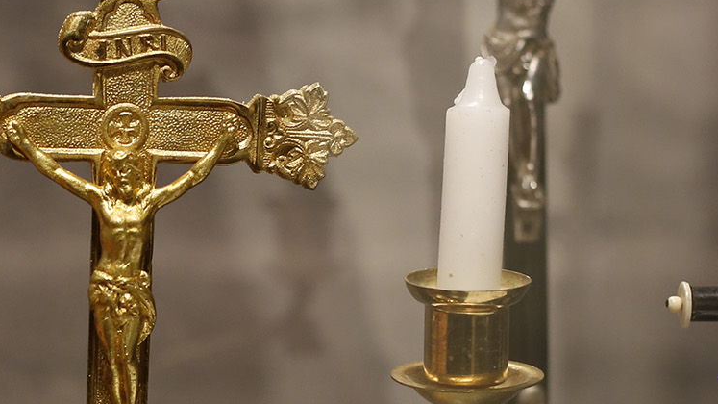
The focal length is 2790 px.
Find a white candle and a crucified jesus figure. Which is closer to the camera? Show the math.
White candle: pixel (473, 185), depth ≈ 64.5 cm
Crucified jesus figure: pixel (525, 27), depth ≈ 77.9 cm
Depths: 64.5 < 77.9
Closer: white candle
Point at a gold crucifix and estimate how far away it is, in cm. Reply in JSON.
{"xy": [119, 185], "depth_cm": 67.3}
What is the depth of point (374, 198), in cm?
86.3
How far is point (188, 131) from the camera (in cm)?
67.7
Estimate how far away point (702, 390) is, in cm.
88.5
